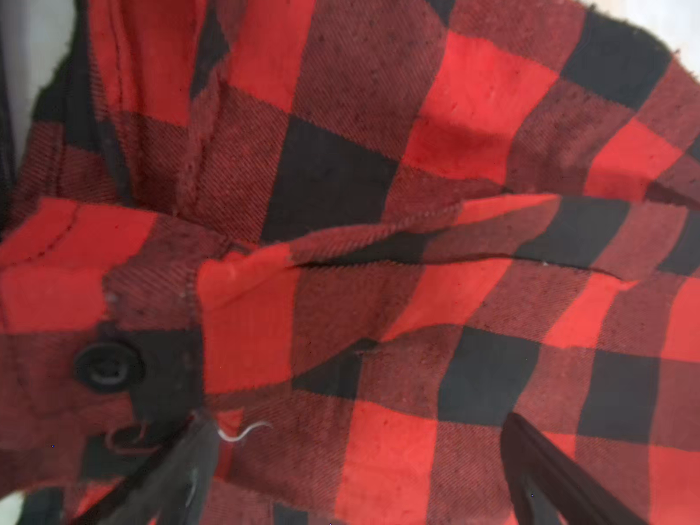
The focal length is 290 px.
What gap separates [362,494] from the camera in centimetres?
10.2

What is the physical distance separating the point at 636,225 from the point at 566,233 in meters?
0.032

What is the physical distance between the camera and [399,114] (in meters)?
0.090

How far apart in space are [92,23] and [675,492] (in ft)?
0.951

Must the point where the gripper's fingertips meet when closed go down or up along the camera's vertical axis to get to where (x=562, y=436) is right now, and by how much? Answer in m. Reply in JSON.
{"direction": "down", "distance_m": 0.021}

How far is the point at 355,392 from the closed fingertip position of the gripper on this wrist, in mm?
12

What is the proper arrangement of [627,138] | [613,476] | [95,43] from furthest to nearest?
[613,476]
[627,138]
[95,43]

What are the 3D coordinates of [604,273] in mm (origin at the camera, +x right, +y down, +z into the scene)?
(102, 4, 114)

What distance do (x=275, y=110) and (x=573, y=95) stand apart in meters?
0.098

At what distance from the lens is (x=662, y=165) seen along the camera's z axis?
0.110 metres

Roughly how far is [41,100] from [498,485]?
0.628ft

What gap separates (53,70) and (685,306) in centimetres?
24.9

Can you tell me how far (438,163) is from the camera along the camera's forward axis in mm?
98

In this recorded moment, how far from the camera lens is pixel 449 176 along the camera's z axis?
0.327 ft

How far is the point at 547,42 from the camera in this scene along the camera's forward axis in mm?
92

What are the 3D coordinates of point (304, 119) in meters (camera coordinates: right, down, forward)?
(-0.013, -0.039, 0.086)

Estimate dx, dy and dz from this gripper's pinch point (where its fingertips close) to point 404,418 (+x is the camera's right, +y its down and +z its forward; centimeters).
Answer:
(1.8, 0.3, 1.4)

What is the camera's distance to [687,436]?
143mm

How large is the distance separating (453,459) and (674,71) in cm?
15.1

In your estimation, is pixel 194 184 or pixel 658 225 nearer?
pixel 194 184

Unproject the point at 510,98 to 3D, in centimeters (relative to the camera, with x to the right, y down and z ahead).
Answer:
(5.3, -5.0, 9.5)

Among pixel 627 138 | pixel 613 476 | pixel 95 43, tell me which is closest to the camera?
pixel 95 43

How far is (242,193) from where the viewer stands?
8.6 cm

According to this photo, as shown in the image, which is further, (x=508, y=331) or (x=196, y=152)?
(x=508, y=331)

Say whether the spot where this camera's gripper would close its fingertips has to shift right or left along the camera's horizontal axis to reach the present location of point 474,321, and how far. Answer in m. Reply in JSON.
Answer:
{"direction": "right", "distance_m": 0.045}

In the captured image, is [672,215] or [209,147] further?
[672,215]

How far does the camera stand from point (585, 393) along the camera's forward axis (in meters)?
0.128
